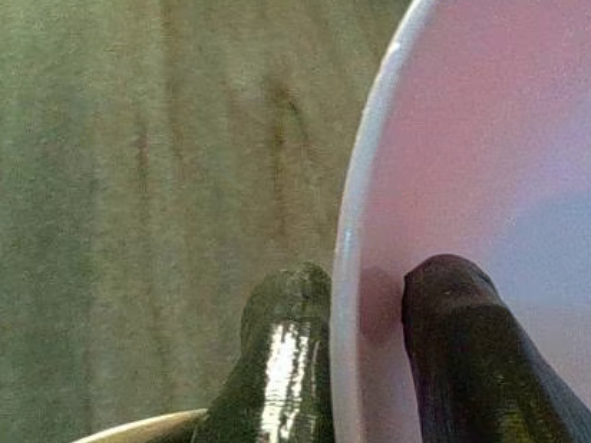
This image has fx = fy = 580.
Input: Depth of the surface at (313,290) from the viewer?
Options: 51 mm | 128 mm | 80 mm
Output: 80 mm
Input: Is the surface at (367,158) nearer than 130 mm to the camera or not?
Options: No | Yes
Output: Yes
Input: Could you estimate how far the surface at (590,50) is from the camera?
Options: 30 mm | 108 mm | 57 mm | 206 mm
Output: 108 mm
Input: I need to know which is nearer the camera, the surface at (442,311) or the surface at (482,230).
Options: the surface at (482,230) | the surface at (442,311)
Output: the surface at (442,311)
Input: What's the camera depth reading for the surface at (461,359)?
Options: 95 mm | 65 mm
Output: 65 mm
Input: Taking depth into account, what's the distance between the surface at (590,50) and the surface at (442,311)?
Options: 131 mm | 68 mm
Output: 68 mm
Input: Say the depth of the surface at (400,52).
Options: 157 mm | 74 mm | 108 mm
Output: 74 mm
